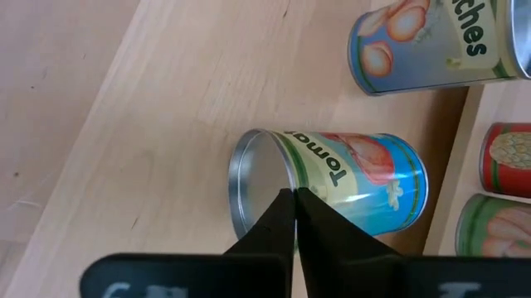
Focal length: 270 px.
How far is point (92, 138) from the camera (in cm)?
12.7
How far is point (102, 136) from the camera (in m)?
0.129
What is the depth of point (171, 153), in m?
0.146
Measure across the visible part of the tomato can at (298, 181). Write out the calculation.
Physical span ≈ 10.9 cm
Edges: (229, 183), (426, 180)
Apparent span = sqrt((426 - 229)^2 + (183 - 180)^2) = 197 px
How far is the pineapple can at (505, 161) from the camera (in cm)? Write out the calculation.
Physical span ≈ 6.3 cm
Edges: (505, 122), (505, 194)
Apparent span = 194 - 122 = 72 px
Distance = focal length * physical span / apparent span = 270 * 6.3 / 72 = 23.6 cm
